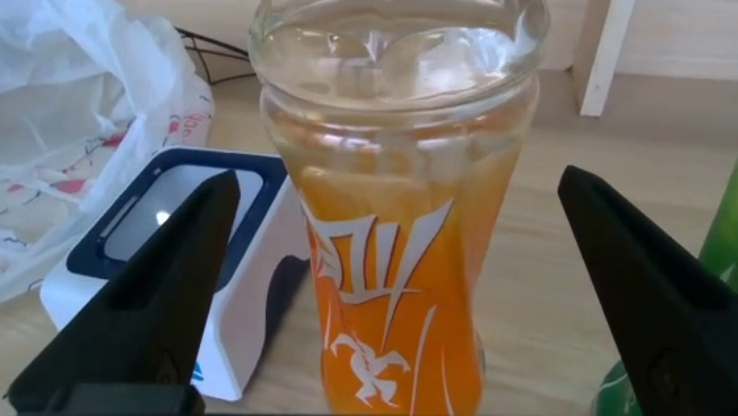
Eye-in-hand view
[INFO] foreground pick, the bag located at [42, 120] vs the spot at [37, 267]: The spot at [37, 267]
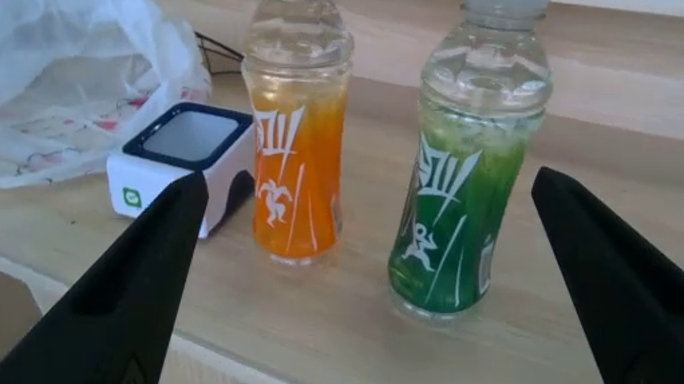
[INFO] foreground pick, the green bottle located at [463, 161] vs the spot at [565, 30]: The green bottle located at [463, 161]
